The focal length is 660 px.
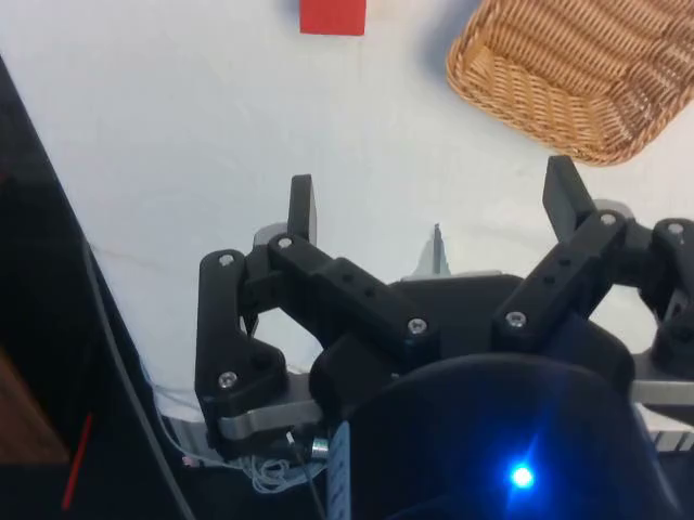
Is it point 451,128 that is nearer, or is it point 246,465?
point 451,128

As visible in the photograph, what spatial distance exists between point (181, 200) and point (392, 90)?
0.808ft

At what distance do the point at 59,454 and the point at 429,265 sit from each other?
75.0 cm

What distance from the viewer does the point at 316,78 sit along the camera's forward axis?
0.58 metres

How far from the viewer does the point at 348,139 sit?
2.060ft

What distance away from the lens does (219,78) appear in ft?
1.91

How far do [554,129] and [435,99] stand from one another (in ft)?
0.36

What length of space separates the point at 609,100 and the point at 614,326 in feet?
1.15

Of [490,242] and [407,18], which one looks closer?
[407,18]

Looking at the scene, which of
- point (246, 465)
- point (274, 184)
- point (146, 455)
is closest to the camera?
point (274, 184)

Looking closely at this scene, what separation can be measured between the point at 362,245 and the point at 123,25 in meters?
0.32

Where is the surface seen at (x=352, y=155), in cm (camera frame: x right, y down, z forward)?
(0.4, -11.3, 64.1)

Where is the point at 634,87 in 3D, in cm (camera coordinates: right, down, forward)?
(24.2, -15.7, 56.4)

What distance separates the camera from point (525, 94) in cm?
55.4

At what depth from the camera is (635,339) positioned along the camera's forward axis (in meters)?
0.85

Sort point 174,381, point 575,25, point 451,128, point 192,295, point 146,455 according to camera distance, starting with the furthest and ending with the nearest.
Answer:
point 146,455, point 174,381, point 192,295, point 451,128, point 575,25

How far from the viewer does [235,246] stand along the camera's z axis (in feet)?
2.39

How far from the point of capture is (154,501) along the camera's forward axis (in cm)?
108.4

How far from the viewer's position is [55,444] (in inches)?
42.89

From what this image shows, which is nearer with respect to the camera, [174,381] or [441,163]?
[441,163]

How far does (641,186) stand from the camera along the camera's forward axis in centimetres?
67.3

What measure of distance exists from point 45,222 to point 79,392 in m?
0.51

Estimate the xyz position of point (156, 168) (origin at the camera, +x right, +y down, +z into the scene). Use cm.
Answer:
(-19.0, -10.2, 65.2)
